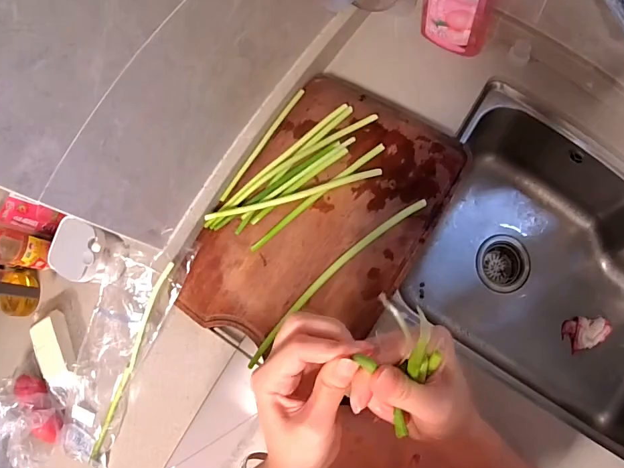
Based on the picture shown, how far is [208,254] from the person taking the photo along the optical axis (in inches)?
21.78

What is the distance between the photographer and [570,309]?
0.68 m

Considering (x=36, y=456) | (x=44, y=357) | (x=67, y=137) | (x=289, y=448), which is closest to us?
(x=289, y=448)

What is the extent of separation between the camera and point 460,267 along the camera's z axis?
2.388 feet

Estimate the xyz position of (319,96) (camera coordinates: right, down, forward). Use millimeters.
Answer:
(9, -203, 582)

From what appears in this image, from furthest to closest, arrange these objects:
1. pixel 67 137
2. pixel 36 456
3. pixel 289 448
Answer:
pixel 36 456
pixel 67 137
pixel 289 448

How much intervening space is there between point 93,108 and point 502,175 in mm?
691

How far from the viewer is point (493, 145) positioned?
0.70 m

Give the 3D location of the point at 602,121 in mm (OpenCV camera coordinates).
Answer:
(478, -200, 540)

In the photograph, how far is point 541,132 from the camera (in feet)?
1.99

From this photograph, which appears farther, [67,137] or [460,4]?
[460,4]

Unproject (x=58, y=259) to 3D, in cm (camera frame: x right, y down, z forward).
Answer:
(-37.0, 2.9, 51.6)

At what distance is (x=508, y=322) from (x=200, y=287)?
0.55 m

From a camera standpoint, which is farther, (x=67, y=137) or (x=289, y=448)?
(x=67, y=137)

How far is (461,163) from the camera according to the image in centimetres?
51.9

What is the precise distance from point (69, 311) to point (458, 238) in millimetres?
709

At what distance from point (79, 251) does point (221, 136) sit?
25.7 cm

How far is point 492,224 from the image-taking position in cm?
73.2

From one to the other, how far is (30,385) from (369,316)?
56.8cm

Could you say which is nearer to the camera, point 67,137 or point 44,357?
point 67,137

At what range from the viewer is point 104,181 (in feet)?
1.25

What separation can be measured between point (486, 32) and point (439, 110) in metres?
0.18

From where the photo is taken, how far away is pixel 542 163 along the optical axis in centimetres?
65.3
